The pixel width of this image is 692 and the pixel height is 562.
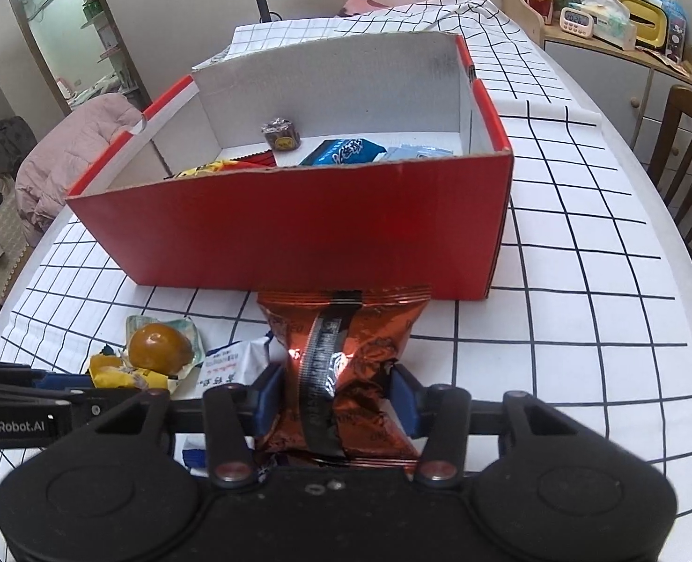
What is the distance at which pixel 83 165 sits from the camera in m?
0.747

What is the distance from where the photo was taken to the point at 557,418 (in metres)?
0.070

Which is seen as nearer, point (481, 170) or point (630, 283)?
point (481, 170)

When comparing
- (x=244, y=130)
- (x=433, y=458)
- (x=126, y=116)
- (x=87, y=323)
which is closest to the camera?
(x=433, y=458)

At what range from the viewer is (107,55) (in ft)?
6.613

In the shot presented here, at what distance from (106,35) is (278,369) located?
349.9 cm

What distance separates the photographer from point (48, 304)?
0.925ft

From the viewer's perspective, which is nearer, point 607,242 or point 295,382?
point 295,382

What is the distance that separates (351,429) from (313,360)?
0.096 feet

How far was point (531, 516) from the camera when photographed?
0.040 metres

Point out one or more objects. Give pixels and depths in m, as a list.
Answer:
- blue packet [343,152]: 0.263 m
- copper-orange foil packet [345,374]: 0.122 m
- red cardboard box [298,224]: 0.167 m
- dark round wrapped sweet [281,136]: 0.326 m

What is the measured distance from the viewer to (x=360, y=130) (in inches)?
13.32

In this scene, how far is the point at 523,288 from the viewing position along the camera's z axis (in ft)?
0.672

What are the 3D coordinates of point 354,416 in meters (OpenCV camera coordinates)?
(0.003, 0.049, 0.120)

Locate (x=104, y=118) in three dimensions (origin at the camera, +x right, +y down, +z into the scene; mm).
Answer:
(-771, -530, 831)

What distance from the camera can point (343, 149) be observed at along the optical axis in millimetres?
264

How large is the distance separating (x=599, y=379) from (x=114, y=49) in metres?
3.447

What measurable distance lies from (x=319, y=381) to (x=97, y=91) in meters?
3.978
